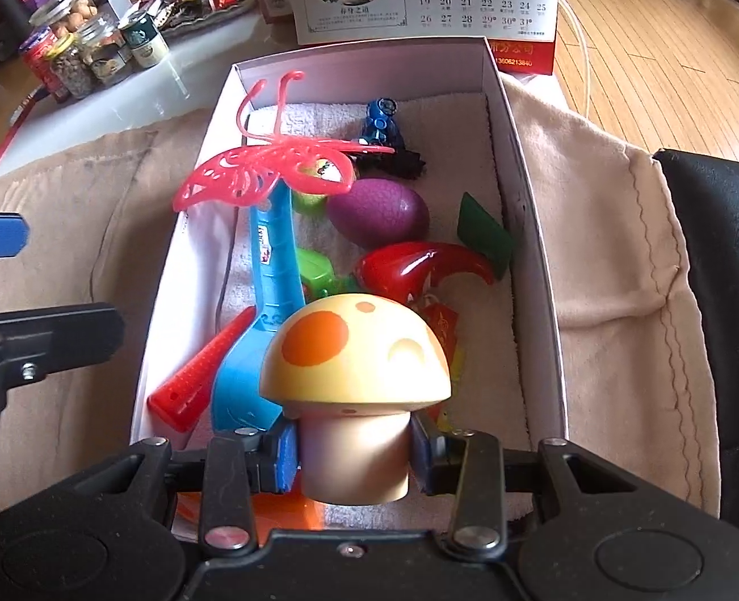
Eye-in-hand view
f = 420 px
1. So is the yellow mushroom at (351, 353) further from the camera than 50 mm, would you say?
Yes
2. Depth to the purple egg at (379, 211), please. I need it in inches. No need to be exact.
10 in
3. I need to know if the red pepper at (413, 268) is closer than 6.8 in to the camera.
No
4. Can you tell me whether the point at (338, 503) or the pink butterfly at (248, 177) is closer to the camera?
The point at (338, 503)
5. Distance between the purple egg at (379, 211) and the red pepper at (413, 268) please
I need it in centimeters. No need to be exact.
4 cm
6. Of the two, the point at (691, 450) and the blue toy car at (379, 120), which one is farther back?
The blue toy car at (379, 120)
